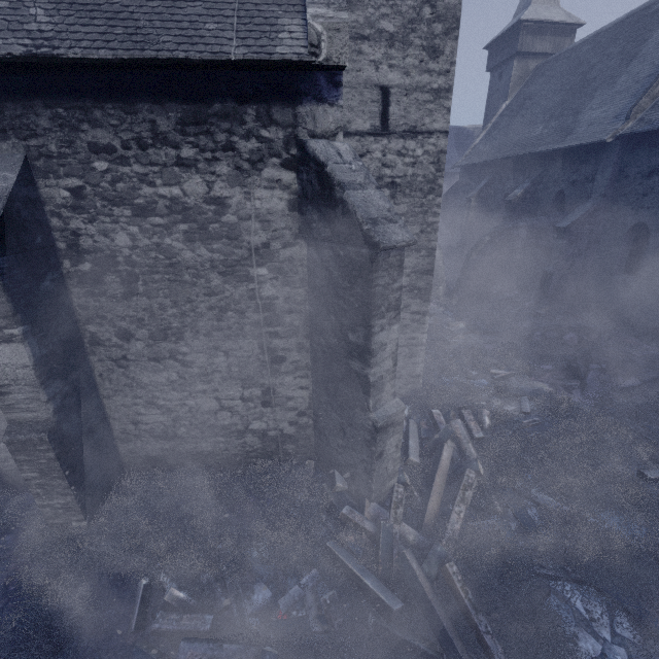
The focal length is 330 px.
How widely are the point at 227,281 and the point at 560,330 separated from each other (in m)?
12.2

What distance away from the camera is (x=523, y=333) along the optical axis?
1269 centimetres

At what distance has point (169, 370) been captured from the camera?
5797 millimetres

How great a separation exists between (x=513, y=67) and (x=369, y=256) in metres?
27.6

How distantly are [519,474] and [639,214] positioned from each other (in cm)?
1200

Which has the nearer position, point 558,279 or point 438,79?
point 438,79

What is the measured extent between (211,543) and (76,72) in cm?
683

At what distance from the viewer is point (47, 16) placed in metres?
3.85

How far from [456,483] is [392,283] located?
4189 mm

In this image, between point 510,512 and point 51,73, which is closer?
point 51,73

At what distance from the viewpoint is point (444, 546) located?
5094 millimetres

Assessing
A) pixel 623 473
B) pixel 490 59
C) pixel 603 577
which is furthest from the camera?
pixel 490 59

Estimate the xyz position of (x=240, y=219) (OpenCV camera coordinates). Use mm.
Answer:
(-1343, -1654, 4969)

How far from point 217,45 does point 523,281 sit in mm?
18910

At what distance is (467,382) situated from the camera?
9.38 metres

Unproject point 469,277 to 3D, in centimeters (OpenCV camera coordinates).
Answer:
(669, -249, 1580)

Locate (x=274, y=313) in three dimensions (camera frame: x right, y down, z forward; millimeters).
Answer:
(-931, -270, 5566)

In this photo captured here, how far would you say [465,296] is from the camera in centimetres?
1616

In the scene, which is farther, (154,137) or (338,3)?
(154,137)

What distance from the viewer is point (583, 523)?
529 cm

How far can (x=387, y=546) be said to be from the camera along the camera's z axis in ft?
15.9

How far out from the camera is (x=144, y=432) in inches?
246

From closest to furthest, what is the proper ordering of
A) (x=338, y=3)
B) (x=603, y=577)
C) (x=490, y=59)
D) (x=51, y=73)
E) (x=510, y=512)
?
(x=338, y=3)
(x=51, y=73)
(x=603, y=577)
(x=510, y=512)
(x=490, y=59)
